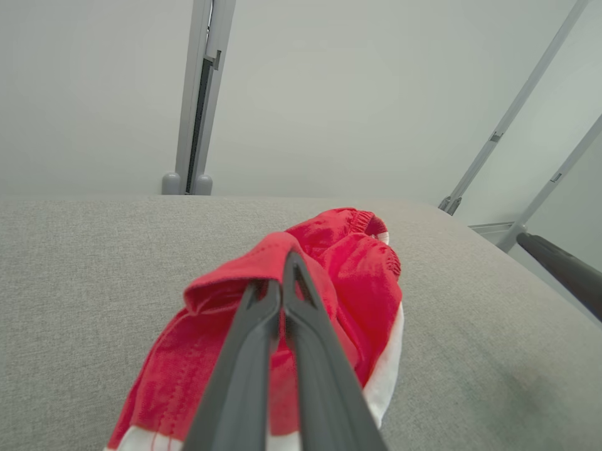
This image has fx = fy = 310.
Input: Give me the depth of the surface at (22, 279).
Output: approximately 22.0 centimetres
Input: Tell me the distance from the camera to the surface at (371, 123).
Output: approximately 86.8 centimetres
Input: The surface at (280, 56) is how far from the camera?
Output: approximately 64.9 centimetres
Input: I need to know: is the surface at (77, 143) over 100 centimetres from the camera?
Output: no
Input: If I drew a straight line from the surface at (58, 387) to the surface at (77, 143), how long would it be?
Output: approximately 54.8 centimetres
